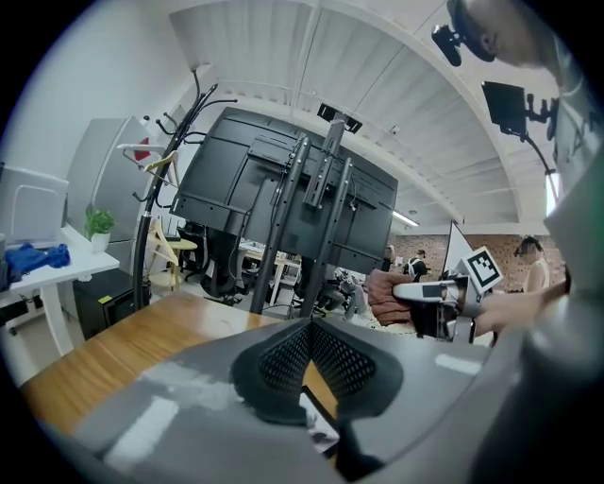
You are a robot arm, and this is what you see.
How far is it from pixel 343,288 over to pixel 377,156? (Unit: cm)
229.3 cm.
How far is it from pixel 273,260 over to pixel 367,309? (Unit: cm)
226.5 cm.
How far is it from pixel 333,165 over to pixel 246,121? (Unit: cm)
53.1 cm.
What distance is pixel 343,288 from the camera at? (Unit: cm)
250.9 cm.
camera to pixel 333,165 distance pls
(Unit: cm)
60.3 cm.
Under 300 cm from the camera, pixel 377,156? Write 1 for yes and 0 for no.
1
